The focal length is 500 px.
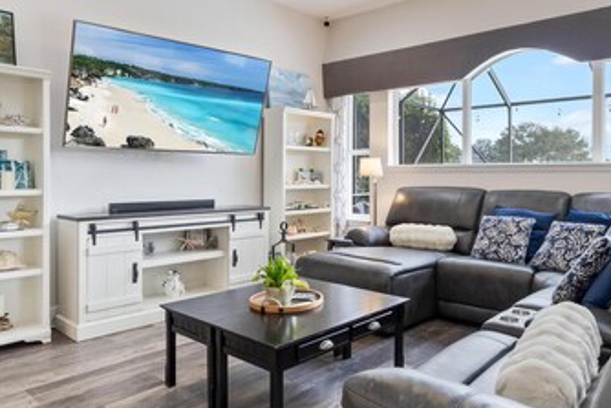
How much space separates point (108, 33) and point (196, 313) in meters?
2.42

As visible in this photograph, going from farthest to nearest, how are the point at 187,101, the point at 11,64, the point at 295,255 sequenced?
the point at 295,255
the point at 187,101
the point at 11,64

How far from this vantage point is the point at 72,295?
3.87 metres

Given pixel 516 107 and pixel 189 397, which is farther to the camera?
pixel 516 107

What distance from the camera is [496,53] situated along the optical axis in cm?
437

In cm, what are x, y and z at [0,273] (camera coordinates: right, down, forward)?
(-194, 44, 361)

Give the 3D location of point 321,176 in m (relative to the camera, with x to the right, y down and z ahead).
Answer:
(0.21, -0.32, 5.69)

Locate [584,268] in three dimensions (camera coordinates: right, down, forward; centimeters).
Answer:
(136, 31, 230)

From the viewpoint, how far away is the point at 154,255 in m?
4.54

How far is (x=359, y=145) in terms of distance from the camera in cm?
589

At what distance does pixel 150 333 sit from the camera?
3.88 meters

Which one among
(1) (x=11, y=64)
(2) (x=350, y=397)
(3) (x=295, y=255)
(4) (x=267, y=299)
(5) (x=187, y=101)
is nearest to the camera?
(2) (x=350, y=397)

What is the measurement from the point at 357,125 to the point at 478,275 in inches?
109

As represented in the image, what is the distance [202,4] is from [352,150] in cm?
224

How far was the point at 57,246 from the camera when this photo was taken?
4.08 meters

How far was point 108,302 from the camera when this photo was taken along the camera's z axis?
3.93 m

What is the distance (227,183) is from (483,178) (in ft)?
8.29

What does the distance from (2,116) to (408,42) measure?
11.7ft

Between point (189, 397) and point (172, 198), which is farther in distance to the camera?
point (172, 198)

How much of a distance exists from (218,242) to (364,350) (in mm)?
1945

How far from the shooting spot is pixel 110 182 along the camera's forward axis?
4.42m

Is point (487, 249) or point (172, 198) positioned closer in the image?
point (487, 249)

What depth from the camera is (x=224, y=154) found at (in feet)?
16.5
